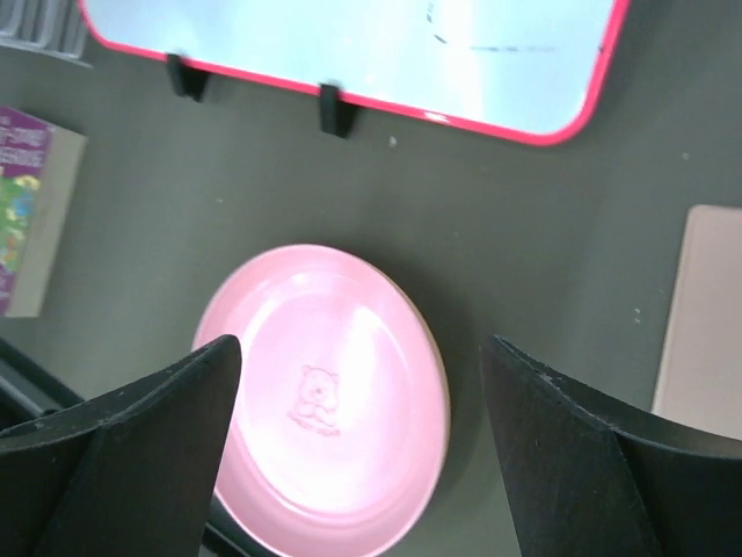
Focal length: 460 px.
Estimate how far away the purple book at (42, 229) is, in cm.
46.5
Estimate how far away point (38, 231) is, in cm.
45.2
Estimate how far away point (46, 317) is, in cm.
46.9
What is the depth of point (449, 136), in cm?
28.8
